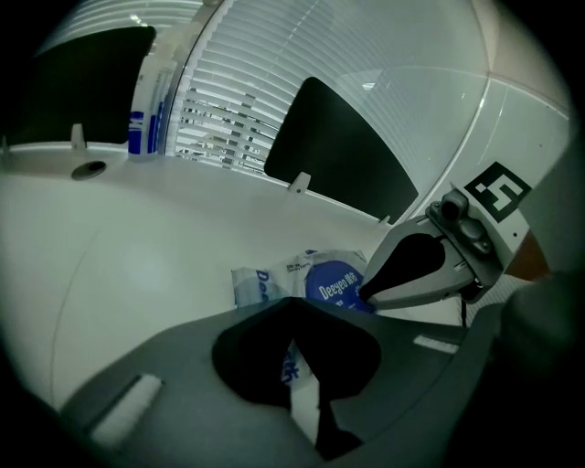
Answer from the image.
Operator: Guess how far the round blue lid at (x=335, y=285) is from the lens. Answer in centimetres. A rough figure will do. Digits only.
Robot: 13
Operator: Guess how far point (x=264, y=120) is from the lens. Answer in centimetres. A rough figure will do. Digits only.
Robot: 23
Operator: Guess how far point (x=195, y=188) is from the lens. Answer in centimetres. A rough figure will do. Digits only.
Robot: 17
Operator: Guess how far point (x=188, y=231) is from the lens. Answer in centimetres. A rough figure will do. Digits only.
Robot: 12
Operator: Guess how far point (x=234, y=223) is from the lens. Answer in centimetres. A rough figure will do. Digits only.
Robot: 16
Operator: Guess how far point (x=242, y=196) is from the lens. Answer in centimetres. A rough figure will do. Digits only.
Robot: 22
